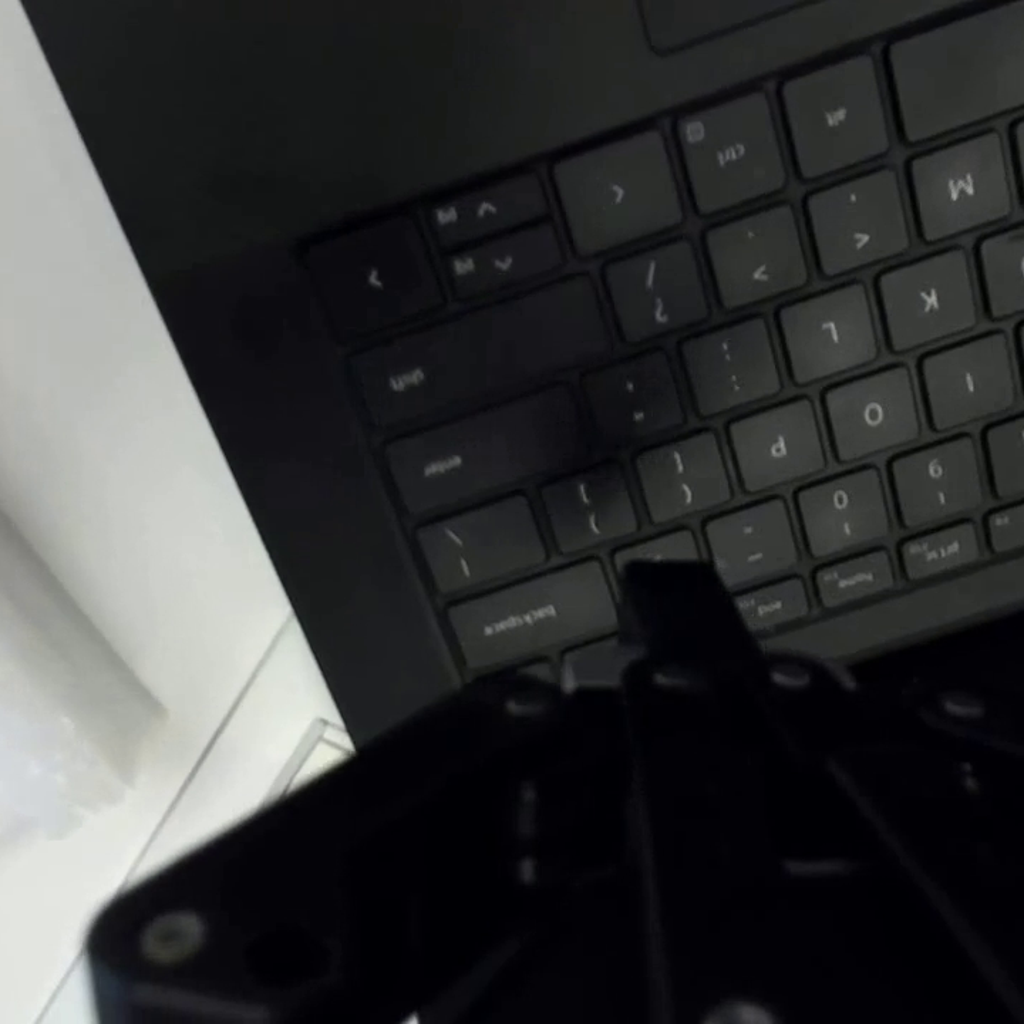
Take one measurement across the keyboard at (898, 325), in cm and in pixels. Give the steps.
Actual span ≈ 10.4 cm
Endpoints: (819, 61), (973, 571)
Span in pixels = √((973 − 819)² + (571 − 61)²) = 533 px
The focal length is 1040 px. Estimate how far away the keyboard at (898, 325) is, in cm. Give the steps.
Depth = focal length × actual span / span in pixels = 1040 × 10.4 / 533 = 20.3 cm
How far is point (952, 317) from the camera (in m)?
0.195
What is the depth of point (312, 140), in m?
0.179
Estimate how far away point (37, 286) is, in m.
0.189
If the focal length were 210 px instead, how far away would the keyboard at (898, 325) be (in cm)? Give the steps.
Depth = focal length × actual span / span in pixels = 210 × 10.4 / 533 = 4.1 cm
